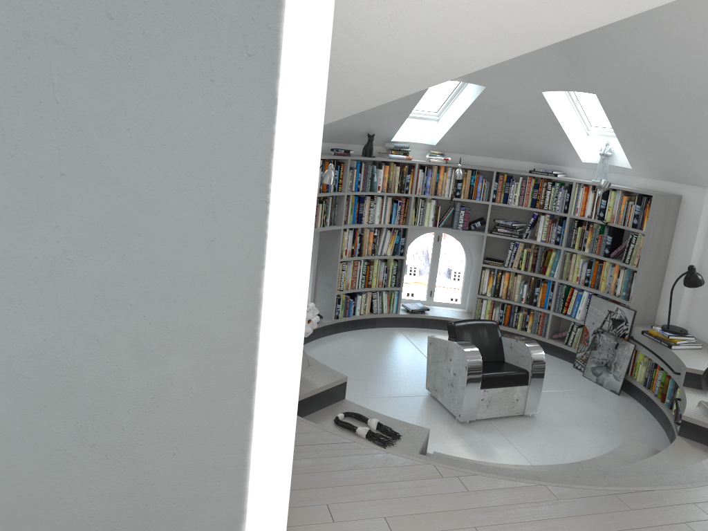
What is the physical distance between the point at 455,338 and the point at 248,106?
4125mm

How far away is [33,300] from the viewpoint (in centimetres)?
193

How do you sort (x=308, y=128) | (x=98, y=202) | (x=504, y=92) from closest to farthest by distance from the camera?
(x=98, y=202)
(x=308, y=128)
(x=504, y=92)

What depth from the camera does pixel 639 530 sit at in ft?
9.67

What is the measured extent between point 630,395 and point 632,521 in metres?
3.55

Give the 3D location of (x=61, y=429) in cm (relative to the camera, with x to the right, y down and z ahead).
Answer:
(-98, 61, 205)

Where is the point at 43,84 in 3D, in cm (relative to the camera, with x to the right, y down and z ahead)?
(-91, -48, 180)

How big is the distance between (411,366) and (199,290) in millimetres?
4620

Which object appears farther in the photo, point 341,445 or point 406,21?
point 341,445

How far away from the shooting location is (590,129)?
6.83 meters

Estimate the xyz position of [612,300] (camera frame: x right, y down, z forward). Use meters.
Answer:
(2.80, 0.58, 6.65)

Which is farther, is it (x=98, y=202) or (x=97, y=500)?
(x=97, y=500)

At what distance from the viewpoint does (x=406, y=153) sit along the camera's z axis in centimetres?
710

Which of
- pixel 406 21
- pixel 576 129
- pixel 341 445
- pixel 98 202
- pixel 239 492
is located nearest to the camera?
pixel 98 202

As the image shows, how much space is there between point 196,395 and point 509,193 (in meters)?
5.71

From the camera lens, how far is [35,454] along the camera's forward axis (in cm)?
204

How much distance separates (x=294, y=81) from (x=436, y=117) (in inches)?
216

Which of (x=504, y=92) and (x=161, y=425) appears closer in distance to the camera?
(x=161, y=425)

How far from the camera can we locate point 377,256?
7.27 metres

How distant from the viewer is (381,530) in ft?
9.03

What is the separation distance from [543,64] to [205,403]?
4.80m

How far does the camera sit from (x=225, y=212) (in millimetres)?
2035

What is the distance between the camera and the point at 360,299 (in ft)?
23.9
